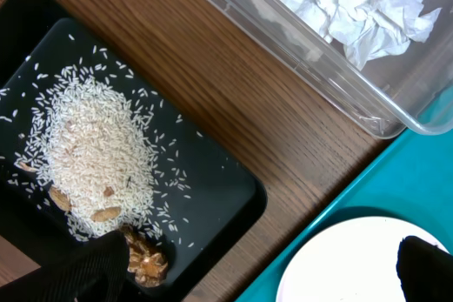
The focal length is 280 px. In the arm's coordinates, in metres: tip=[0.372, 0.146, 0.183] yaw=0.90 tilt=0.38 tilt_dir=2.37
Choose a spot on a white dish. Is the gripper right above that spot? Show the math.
White dish: pixel (342, 268)
Going straight down, the gripper lands at: (256, 166)
Gap right in the image ≈ 0.090 m
Gap up in the image ≈ -0.107 m
Image right, in the arm's axes = (cos(yaw), sin(yaw)) = (cos(0.90), sin(0.90)) = (0.622, 0.783)
Image up, in the arm's axes = (-sin(yaw), cos(yaw)) = (-0.783, 0.622)
Move = gap right × image right + gap up × image up = 0.090 × (0.622, 0.783) + (-0.107) × (-0.783, 0.622) = (0.140, 0.004) m
Target = tip + move = (0.372, 0.146) + (0.140, 0.004) = (0.512, 0.150) m
Length of the move = √(0.140² + 0.004²) = 0.140 m
Lined up (within 0.02 m)? 0.140 ≥ 0.02, so no
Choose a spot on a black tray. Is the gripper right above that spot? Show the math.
Black tray: pixel (30, 27)
Going straight down, the gripper lands at: (256, 166)
Gap right in the image ≈ -0.203 m
Gap up in the image ≈ 0.126 m
Image right, in the arm's axes = (cos(yaw), sin(yaw)) = (cos(0.90), sin(0.90)) = (0.622, 0.783)
Image up, in the arm's axes = (-sin(yaw), cos(yaw)) = (-0.783, 0.622)
Move = gap right × image right + gap up × image up = -0.203 × (0.622, 0.783) + 0.126 × (-0.783, 0.622) = (-0.225, -0.081) m
Target = tip + move = (0.372, 0.146) + (-0.225, -0.081) = (0.147, 0.065) m
Length of the move = √((-0.225)² + (-0.081)²) = 0.239 m
Lined up (within 0.02 m)? 0.239 ≥ 0.02, so no
